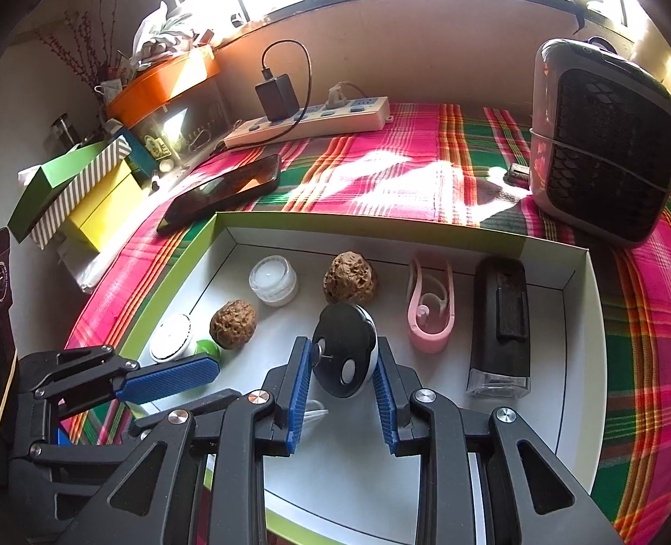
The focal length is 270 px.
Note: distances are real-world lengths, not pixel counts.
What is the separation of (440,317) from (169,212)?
1.052 ft

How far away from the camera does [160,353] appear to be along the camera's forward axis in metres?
0.120

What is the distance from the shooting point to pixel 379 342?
0.365 feet

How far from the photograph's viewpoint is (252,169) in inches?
11.05

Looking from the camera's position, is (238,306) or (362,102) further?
(362,102)

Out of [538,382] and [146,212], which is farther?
[146,212]

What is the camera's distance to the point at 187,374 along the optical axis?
0.116 meters

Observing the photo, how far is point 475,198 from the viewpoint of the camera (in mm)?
182

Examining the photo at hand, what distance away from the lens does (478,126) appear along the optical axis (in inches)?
10.36

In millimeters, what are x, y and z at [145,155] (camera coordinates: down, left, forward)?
(-266, 429, 458)

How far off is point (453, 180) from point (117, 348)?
332 mm

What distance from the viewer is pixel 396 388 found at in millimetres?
82

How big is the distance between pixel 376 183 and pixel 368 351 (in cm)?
16.1

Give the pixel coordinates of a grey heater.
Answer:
(604, 141)

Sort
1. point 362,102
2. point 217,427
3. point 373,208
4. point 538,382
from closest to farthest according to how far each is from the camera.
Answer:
point 217,427 → point 538,382 → point 373,208 → point 362,102

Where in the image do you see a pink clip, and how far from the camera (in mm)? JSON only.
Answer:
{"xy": [430, 308], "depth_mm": 119}

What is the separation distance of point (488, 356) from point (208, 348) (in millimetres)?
149

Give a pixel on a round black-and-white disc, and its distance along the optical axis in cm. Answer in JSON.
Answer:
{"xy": [346, 356], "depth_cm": 10.5}

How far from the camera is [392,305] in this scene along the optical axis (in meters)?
0.143

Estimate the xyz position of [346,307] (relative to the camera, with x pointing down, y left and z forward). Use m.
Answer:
(0.015, -0.005, 0.112)
